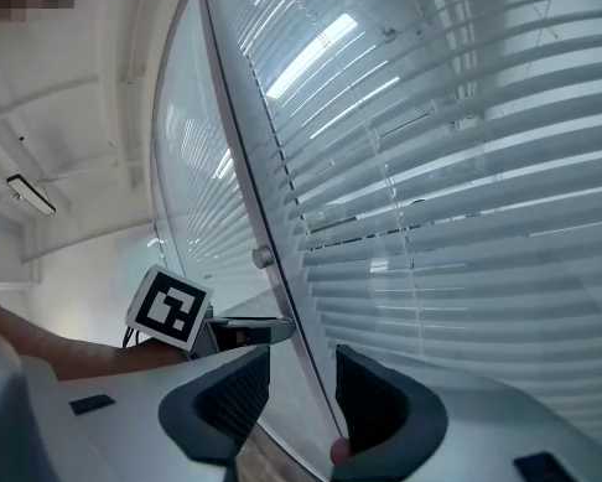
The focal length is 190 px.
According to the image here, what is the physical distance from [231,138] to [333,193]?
18.9 centimetres

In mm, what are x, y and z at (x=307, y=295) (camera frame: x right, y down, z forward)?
(10, 80, 265)

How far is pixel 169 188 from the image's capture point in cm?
89.3

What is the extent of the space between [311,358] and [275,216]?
0.740ft

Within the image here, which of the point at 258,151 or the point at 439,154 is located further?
the point at 258,151

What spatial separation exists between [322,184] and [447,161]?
13.2 cm

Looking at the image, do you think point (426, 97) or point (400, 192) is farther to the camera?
point (400, 192)

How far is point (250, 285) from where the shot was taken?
39.7 cm

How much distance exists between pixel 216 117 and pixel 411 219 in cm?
41.6

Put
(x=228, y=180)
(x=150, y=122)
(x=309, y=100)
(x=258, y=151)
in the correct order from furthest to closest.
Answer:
(x=150, y=122) > (x=228, y=180) > (x=258, y=151) > (x=309, y=100)

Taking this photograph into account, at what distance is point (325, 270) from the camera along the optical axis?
0.245m

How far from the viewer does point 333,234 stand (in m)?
0.225

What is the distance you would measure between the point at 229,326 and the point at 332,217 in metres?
0.170

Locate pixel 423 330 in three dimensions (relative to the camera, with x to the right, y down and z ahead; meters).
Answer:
(0.128, 0.092, 0.162)

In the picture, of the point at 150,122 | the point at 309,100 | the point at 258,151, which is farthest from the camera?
the point at 150,122

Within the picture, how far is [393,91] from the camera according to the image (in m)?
0.126

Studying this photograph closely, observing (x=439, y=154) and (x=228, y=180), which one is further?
(x=228, y=180)

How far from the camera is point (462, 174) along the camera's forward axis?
0.362ft

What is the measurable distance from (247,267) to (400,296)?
0.308 metres

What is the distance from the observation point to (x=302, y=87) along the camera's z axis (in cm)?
18.7

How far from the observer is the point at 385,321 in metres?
0.193

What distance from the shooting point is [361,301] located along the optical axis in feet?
0.705

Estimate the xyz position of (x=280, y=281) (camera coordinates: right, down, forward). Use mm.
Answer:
(-29, 58, 262)
